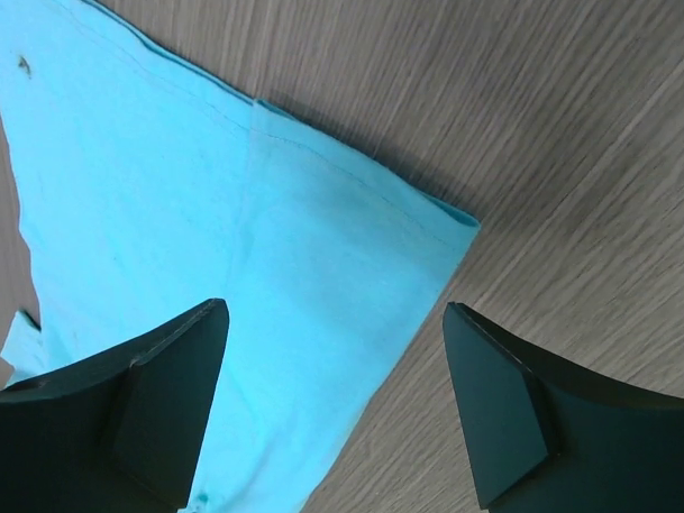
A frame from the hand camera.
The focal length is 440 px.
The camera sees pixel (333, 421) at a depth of 26.7 centimetres.
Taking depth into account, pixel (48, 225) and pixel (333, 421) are 27.9 centimetres apart.
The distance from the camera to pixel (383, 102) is 16.7 centimetres.
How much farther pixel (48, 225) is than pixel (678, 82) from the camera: 23.3 centimetres.
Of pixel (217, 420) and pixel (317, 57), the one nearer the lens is pixel (317, 57).
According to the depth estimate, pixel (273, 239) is 22.8 centimetres from the camera.
